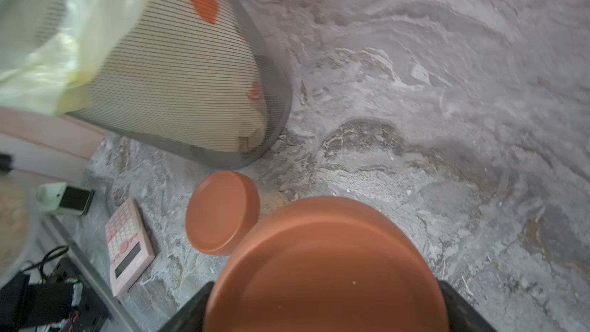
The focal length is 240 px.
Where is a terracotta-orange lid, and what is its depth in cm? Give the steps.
Pixel: (325, 303)
Edge pixels: (214, 286), (438, 286)
Span in the image = 438 - 214 = 224 px
Real span ≈ 7.3 cm
Depth = focal length * real span / span in the image = 240 * 7.3 / 224 = 7.8 cm
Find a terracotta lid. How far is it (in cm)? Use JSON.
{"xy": [221, 211], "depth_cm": 24.9}
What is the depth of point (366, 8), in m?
0.423
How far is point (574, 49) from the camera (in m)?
0.281
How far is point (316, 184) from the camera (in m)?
0.344
